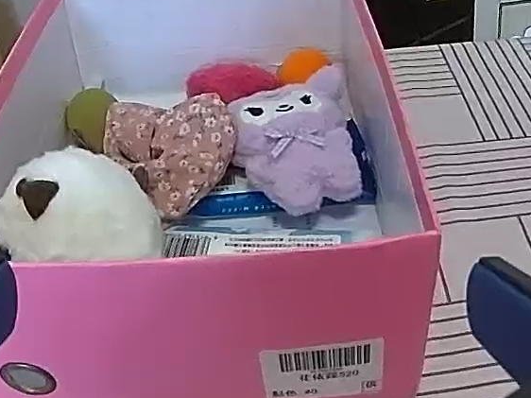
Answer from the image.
**Question:** With the gripper opened to 90 mm, will the purple plush @ <296, 153> fit between the fingers? (Y/N)
**Answer:** Y.

**Question:** Estimate, in the real 3D scene, the distance from the purple plush @ <296, 153> to the white plush @ <96, 217>. Measure in mm.
**Answer:** Straight line: 121 mm.

